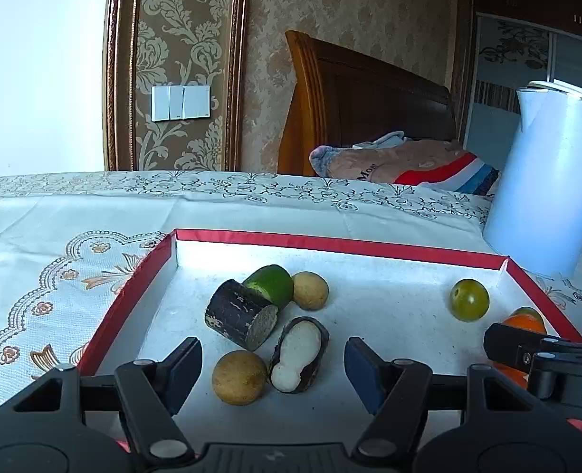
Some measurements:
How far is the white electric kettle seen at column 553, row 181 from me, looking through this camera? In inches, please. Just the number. 13.2
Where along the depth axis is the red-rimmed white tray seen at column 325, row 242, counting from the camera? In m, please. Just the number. 0.294
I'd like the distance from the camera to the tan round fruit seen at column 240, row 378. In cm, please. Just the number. 16.5
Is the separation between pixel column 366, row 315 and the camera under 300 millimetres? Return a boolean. true
